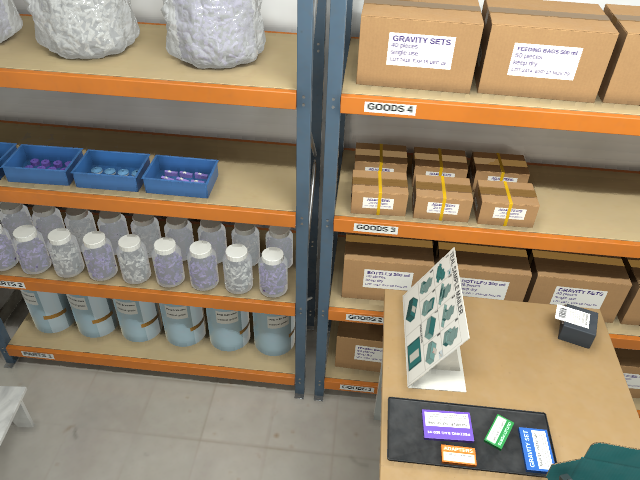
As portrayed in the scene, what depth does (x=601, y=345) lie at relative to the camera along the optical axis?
208.3cm

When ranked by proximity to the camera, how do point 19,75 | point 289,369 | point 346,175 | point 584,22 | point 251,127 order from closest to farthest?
1. point 584,22
2. point 19,75
3. point 346,175
4. point 251,127
5. point 289,369

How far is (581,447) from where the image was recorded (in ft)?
5.806

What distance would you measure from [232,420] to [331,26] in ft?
6.017

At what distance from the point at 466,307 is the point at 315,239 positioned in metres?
0.848

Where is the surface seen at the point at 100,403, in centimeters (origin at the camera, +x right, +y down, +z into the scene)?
(-103.8, 77.3, 275.9)

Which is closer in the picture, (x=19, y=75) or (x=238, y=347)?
(x=19, y=75)

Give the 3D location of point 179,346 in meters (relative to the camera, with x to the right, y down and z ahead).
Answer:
(-0.688, 0.521, 2.857)

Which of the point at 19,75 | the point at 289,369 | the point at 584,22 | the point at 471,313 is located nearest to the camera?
the point at 584,22

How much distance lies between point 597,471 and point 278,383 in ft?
5.161

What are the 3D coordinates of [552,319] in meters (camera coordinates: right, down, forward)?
(0.865, 0.296, 2.172)

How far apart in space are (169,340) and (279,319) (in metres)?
0.600

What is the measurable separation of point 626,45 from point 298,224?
1192mm

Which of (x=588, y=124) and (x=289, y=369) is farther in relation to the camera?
(x=289, y=369)

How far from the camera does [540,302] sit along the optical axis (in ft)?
7.832

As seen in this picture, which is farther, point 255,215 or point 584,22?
point 255,215

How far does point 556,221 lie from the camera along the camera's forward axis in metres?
2.140

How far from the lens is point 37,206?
2571 mm

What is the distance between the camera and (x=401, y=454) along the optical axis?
1729 millimetres

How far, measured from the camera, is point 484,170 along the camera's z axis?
2205 millimetres

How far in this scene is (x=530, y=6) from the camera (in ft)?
6.023

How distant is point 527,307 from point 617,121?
771 mm

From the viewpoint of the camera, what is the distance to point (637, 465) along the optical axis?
1.451 metres
